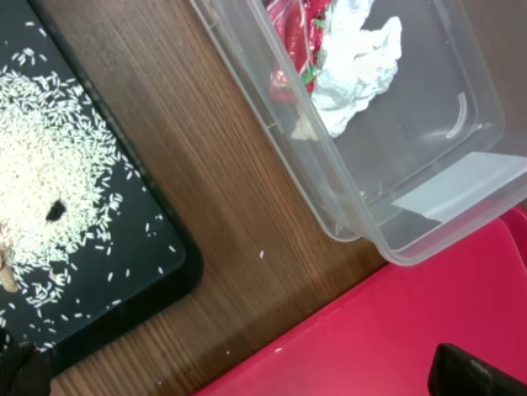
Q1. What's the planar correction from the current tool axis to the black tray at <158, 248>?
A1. Left 64mm / down 84mm.

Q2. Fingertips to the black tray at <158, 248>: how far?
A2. 228mm.

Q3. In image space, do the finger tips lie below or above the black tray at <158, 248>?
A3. Below.

